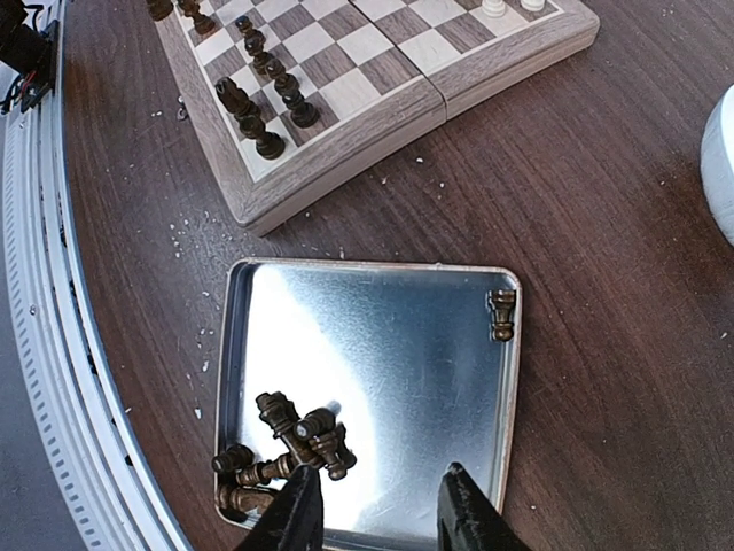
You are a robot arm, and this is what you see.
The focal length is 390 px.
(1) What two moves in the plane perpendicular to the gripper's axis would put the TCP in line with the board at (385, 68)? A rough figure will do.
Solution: Right 0.01 m / up 0.12 m.
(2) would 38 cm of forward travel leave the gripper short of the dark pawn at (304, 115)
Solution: Nope.
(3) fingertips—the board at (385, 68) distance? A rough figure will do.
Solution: About 0.22 m.
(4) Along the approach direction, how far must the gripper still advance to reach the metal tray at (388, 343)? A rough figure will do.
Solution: About 0.12 m.
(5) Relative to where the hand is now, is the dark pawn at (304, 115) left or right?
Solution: Left.
